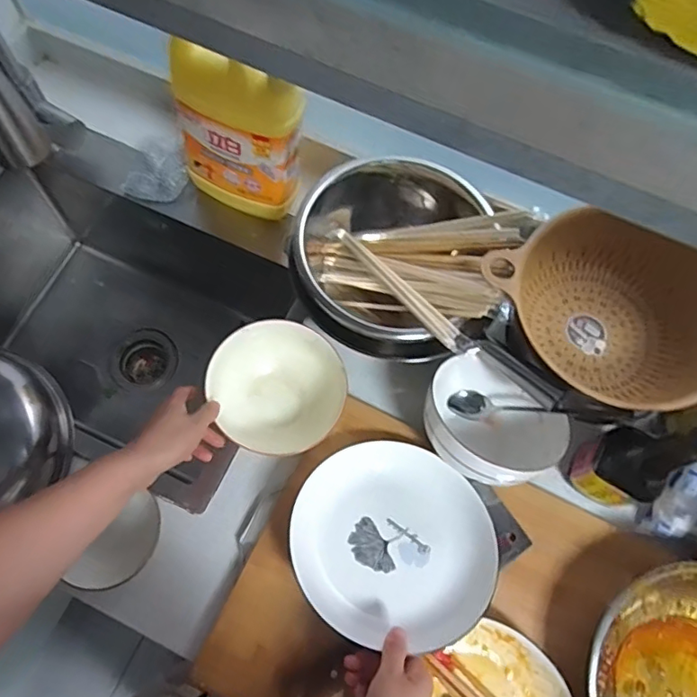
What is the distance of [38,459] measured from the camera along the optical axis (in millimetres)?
558

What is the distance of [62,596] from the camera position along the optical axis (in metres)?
1.017

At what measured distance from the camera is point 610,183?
237mm

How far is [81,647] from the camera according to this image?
1210mm

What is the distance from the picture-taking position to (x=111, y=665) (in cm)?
123.2

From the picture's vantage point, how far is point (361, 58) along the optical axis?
0.807ft

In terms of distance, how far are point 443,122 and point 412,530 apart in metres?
0.429

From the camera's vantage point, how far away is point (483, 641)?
0.530m

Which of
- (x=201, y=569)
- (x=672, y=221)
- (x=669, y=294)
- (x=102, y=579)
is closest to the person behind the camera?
(x=672, y=221)

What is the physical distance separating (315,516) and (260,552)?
81 mm

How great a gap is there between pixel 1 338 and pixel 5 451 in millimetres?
347

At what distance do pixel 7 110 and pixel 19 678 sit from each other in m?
1.047

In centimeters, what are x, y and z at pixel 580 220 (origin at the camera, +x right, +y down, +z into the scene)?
(26.7, -14.7, 65.2)

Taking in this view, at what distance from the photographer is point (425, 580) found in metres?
0.530

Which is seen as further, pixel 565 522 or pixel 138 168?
pixel 138 168

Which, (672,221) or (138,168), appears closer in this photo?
(672,221)

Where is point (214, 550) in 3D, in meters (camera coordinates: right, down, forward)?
(-0.148, 0.223, 0.576)

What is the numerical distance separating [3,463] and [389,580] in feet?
1.364

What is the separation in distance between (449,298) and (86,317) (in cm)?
65.0

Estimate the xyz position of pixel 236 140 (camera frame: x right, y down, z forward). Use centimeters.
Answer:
(-12.8, -23.2, 61.0)

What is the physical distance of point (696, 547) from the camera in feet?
1.905

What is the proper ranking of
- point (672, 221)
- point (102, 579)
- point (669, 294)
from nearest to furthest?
1. point (672, 221)
2. point (102, 579)
3. point (669, 294)

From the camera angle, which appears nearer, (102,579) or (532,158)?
(532,158)
